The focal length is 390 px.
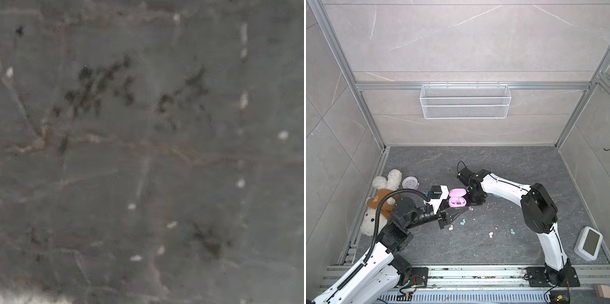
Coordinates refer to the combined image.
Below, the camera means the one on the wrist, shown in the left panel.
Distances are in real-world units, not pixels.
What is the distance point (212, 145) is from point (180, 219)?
0.059 feet

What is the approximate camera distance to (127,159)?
9.8 cm

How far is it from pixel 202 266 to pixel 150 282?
0.013 m

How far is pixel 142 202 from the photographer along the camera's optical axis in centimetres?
10.1

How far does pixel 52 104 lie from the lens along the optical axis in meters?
0.091

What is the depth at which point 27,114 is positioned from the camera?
0.295ft

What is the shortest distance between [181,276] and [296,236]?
2.8cm

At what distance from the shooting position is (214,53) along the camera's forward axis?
97mm

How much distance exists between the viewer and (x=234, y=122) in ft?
0.332

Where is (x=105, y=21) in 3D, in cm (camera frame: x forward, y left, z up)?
(9.0, 1.1, 2.6)

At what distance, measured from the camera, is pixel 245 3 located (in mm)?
96

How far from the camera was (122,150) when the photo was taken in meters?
0.097

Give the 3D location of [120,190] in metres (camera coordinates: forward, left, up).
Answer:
(0.099, 0.008, -0.009)

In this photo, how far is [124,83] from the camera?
9.4 cm

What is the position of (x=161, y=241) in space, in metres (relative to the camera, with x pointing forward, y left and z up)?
(0.104, -0.002, -0.021)

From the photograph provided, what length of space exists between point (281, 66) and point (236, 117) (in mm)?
12

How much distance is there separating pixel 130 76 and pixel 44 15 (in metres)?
0.023
